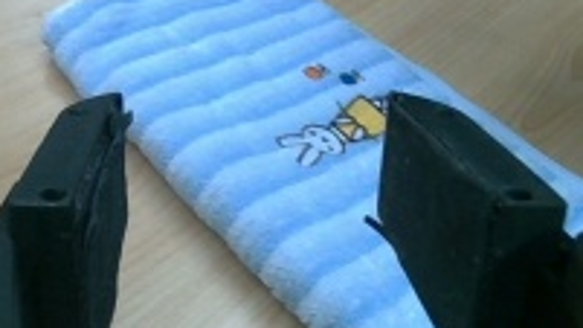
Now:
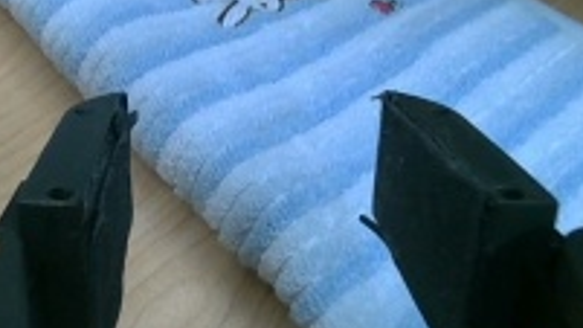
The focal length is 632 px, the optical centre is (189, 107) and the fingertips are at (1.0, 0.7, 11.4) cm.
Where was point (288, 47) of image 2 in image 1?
[351, 184]
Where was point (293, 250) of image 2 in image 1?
out of view
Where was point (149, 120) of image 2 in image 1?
[255, 238]
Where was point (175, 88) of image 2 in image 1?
[274, 215]
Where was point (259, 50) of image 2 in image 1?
[330, 186]
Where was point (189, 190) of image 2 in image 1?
[285, 292]
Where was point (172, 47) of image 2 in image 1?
[268, 183]
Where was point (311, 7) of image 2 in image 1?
[366, 150]
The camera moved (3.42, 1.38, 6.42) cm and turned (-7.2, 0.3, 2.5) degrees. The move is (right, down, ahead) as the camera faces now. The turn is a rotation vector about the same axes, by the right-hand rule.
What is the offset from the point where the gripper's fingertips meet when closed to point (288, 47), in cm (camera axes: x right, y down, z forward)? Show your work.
Same point in image 1: (351, 184)
Lens distortion: small
Without the rotation = (351, 184) rotated by (7.2, -0.3, -2.5) degrees = (348, 97)
Shift in x = 348 - 288 = 60 px
Pixels from centre = 348 - 189 = 159 px
Depth = (focal length * move right - pixels from centre * move ahead) / shift = (632 * 3.42 - 159 * 6.42) / 60 = (2161.44 - 1020.78) / 60 = 1140.66 / 60 = 19.0 cm
Right of the camera = (x - centre x) * depth / focal length = (288 - 189) * 19.0 / 632 = 3.0 cm
Down from the camera = (y - centre y) * depth / focal length = (47 - 107) * 19.0 / 632 = -1.8 cm
From the fingertips = (right, down, depth) - fingertips = (3.0, -1.8, 19.0) - (1.0, 0.7, 11.4) = (2.0, -2.5, 7.6) cm
Would closing now pinch that exact spot? no
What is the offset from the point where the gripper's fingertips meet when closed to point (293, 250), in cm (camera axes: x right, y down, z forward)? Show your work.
Same point in image 1: out of view, so can't triangulate
Depth ≈ 14.8 cm
Right of the camera = (x - centre x) * depth / focal length = (293 - 189) * 14.8 / 632 = 2.4 cm
Down from the camera = (y - centre y) * depth / focal length = (250 - 107) * 14.8 / 632 = 3.3 cm
From the fingertips = (right, down, depth) - fingertips = (2.4, 3.3, 14.8) - (1.0, 0.7, 11.4) = (1.4, 2.6, 3.4) cm
Would closing now pinch that exact spot? no
